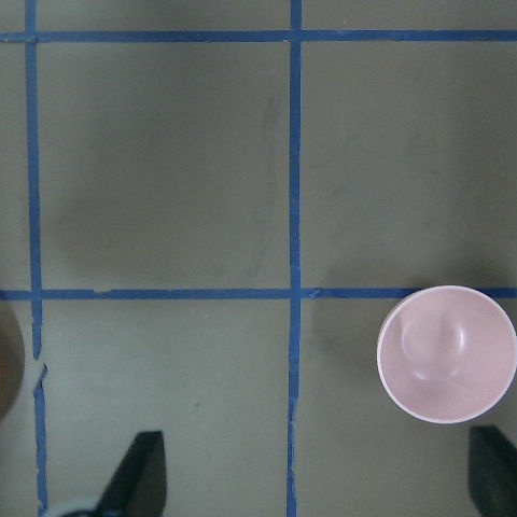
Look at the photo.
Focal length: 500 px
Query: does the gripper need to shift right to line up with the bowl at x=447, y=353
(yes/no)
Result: Yes
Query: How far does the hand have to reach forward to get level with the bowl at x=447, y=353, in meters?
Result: 0.308 m
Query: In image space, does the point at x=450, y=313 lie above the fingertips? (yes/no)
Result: Yes
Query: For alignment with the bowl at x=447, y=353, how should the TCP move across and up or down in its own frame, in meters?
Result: 0.146 m right and 0.063 m down
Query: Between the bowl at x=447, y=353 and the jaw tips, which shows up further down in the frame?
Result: The jaw tips
